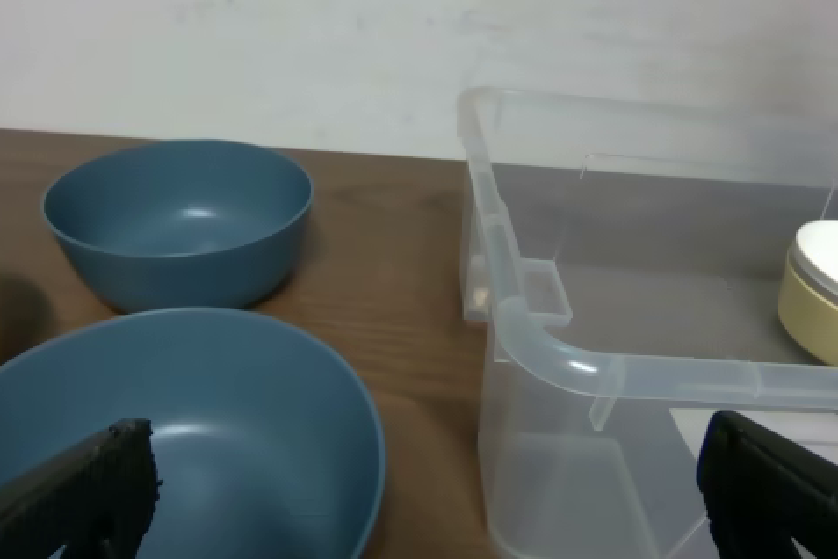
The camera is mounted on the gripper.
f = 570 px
**Question:** What distance separates the blue bowl at pixel x=176, y=217 from the camera? Tell me briefly.
**Answer:** 17.4 in, roughly.

**Question:** In the left-right direction, how far is the blue bowl at pixel x=176, y=217 from the fingers? Tell me briefly.
**Answer:** Something like 7.3 in to the left.

